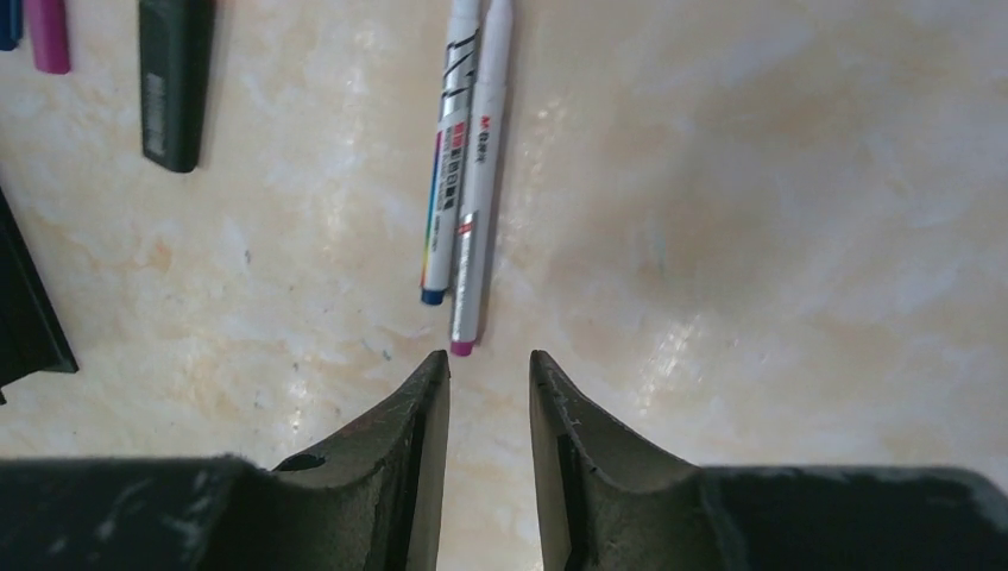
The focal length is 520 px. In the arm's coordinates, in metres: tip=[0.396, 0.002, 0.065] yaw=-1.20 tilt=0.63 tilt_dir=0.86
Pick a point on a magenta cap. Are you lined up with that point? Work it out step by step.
Magenta cap: at (460, 347)
Going straight down, the gripper lands at: (535, 304)
Error right in the picture ≈ -0.029 m
Error up in the picture ≈ -0.020 m
Picture right, in the arm's axes = (cos(yaw), sin(yaw)) = (cos(-1.20), sin(-1.20)) = (0.362, -0.932)
Picture up, in the arm's axes = (-sin(yaw), cos(yaw)) = (0.932, 0.362)
Move = error right * picture right + error up * picture up = -0.029 * (0.362, -0.932) + (-0.020) * (0.932, 0.362) = (-0.029, 0.020) m
Target = tip + move = (0.396, 0.002) + (-0.029, 0.020) = (0.367, 0.022) m
Length of the move = sqrt((-0.029)^2 + 0.020^2) = 0.035 m
Lined up (within 0.02 m)? 0.035 >= 0.02, so no
